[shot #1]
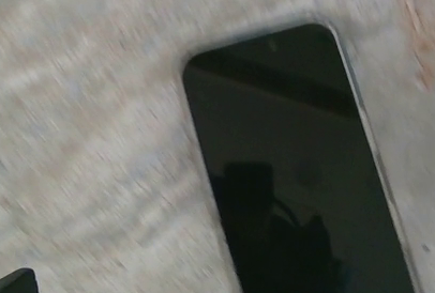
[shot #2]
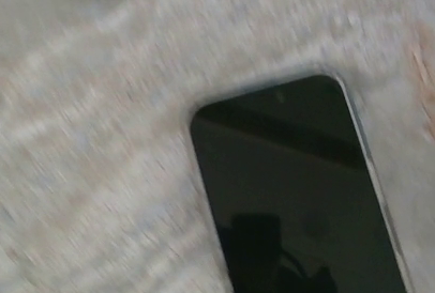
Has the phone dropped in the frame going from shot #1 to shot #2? yes
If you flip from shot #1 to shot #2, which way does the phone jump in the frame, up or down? down
